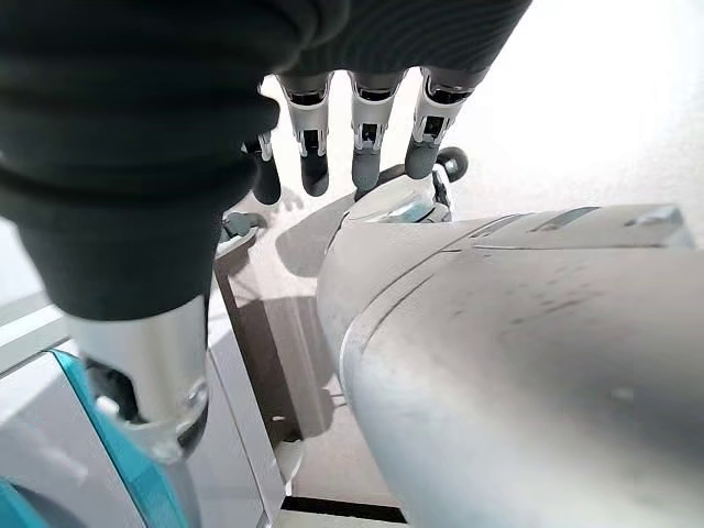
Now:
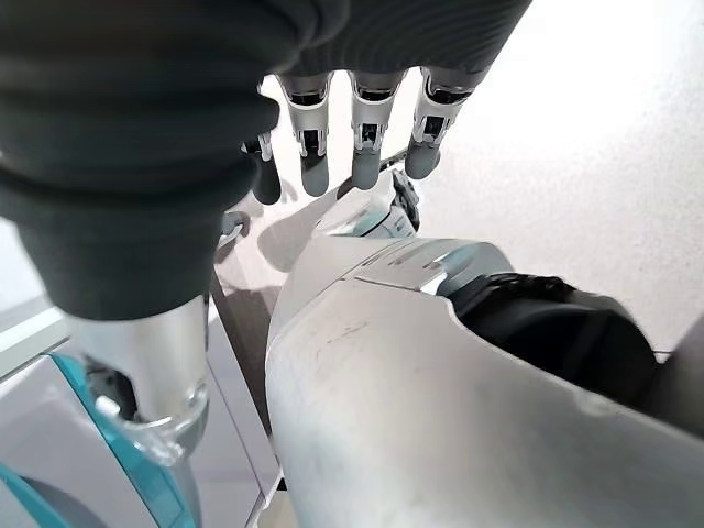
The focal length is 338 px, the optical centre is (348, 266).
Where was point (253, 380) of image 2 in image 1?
[262, 392]
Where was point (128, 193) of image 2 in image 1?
on the gripper
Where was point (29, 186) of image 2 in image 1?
on the gripper
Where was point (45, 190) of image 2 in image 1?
on the gripper
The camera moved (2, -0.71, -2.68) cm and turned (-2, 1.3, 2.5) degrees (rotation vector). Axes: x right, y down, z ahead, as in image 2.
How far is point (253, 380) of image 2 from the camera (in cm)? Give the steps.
Same point in image 1: (262, 392)
Lens distortion: small
Corrected for the turn = (262, 392) rotated by (2, -1.3, -2.5) degrees = (260, 383)
Shift in x = 260 − 253 = 7 px, too small to triangulate
Estimated depth ≈ 89.8 cm
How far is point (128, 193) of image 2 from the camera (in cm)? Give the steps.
Same point in image 1: it moves with the camera, so can't triangulate
Estimated depth ≈ 4.6 cm
